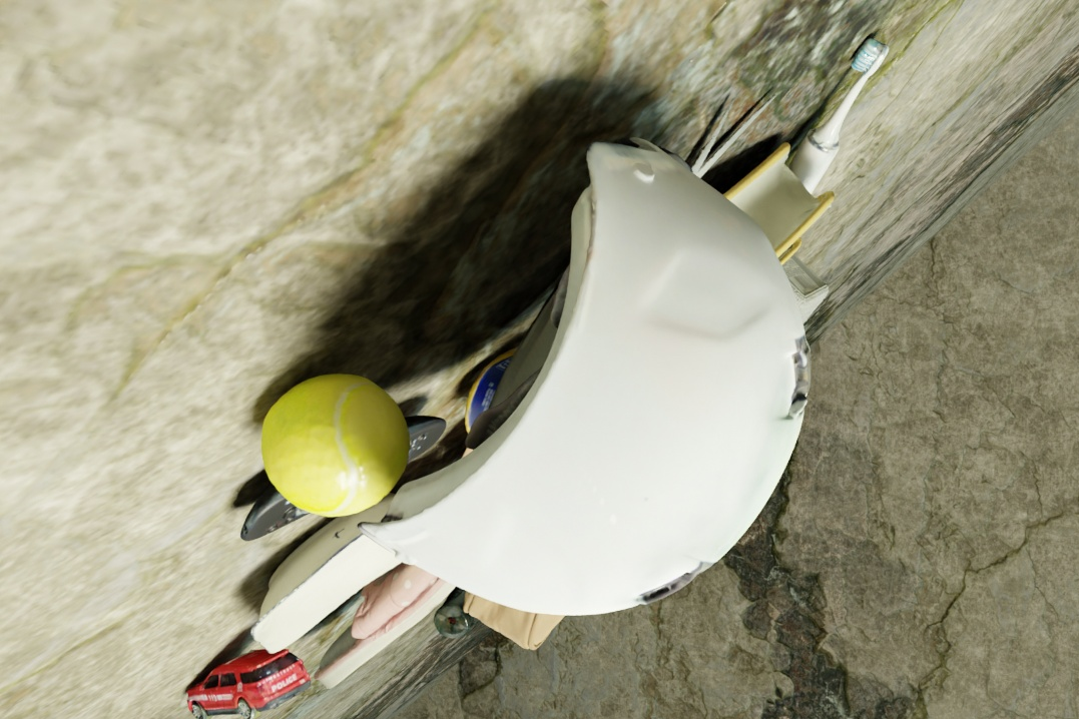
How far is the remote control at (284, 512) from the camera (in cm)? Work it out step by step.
Edge pixels: (241, 528), (444, 421)
Real size across the line of sight ≈ 13.1 cm
Size in the image = √((444 - 241)² + (528 - 421)²) = 229 px
Focal length ≈ 920 px
Distance from the camera = focal length · real size / size in the image = 920 · 13.1 / 229 = 52.6 cm
